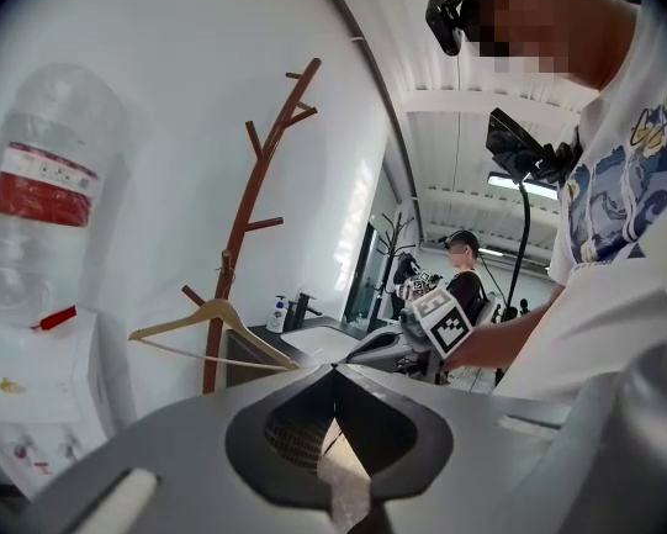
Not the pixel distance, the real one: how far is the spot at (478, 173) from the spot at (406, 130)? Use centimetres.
132cm
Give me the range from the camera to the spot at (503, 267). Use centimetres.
349cm
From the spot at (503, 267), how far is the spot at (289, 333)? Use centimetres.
500cm
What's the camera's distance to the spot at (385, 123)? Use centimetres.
155cm
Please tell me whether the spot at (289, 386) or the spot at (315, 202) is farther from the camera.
the spot at (315, 202)
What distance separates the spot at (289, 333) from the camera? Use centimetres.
84cm
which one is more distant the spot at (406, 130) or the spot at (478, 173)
the spot at (478, 173)
